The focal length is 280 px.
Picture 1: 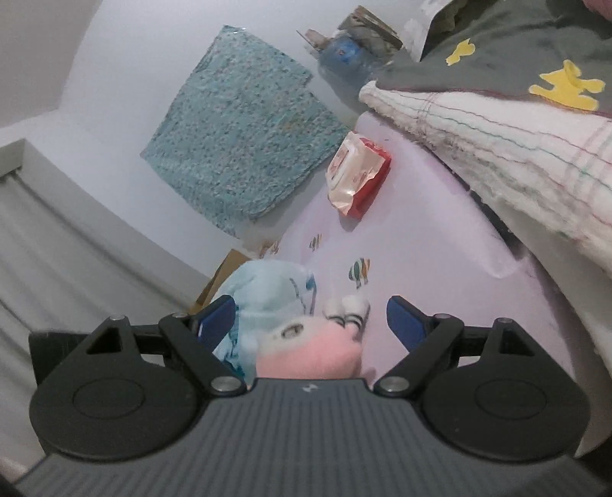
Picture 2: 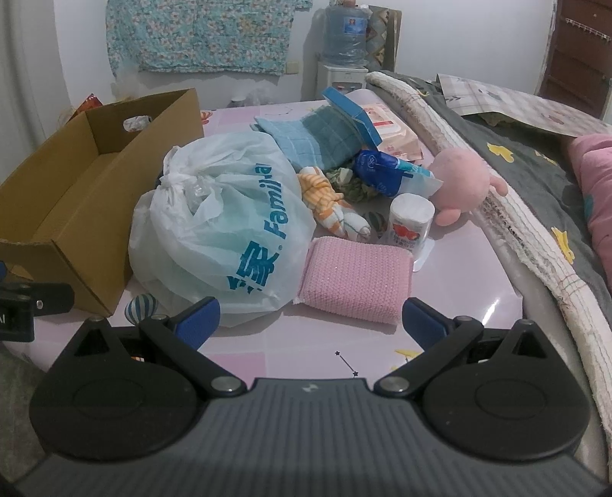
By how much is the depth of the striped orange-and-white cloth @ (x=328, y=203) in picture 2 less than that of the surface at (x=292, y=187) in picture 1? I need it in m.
1.58
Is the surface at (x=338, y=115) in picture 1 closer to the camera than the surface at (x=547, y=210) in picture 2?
no
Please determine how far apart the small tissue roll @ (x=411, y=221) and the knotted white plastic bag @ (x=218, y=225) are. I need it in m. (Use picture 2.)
0.20
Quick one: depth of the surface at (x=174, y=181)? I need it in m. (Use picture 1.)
1.86
